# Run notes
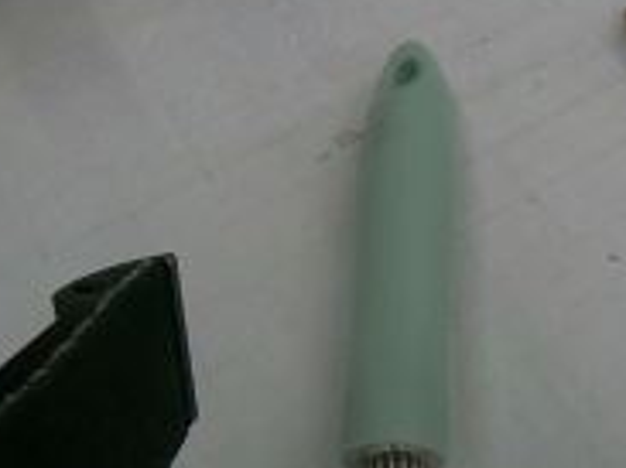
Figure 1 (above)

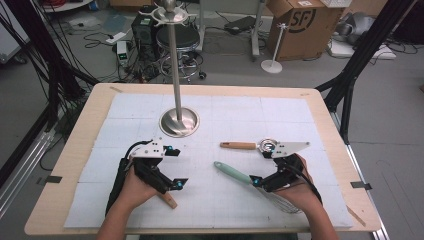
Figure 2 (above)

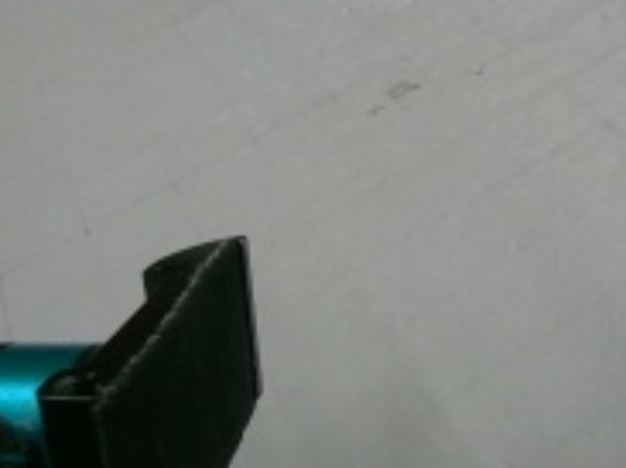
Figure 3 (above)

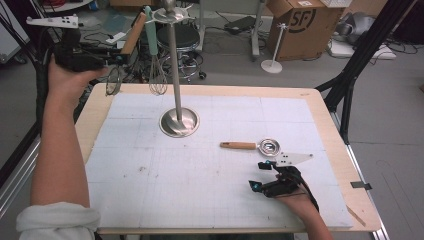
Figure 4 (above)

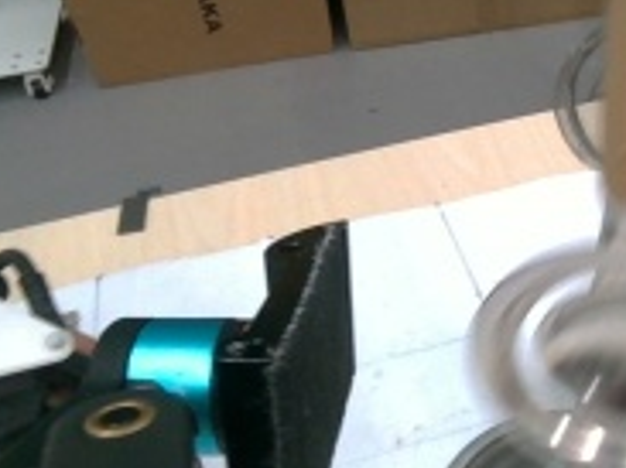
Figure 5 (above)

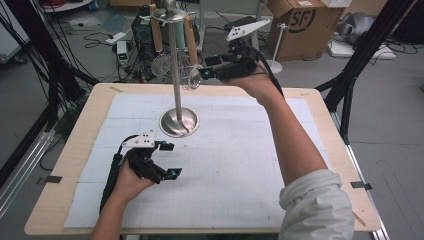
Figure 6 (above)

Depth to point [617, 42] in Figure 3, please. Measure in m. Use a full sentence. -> The z-distance from the camera to point [617, 42] in Figure 3 is 0.18 meters.
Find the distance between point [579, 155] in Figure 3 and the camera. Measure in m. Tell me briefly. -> The depth of point [579, 155] in Figure 3 is 0.16 meters.
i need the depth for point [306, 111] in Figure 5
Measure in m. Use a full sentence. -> Point [306, 111] in Figure 5 has a depth from the camera of 1.80 meters.
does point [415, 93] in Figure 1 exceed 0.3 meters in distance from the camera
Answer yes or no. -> No.
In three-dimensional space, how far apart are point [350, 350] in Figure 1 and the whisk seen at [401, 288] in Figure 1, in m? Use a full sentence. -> A straight line from point [350, 350] in Figure 1 to the whisk seen at [401, 288] in Figure 1 would be 0.02 meters long.
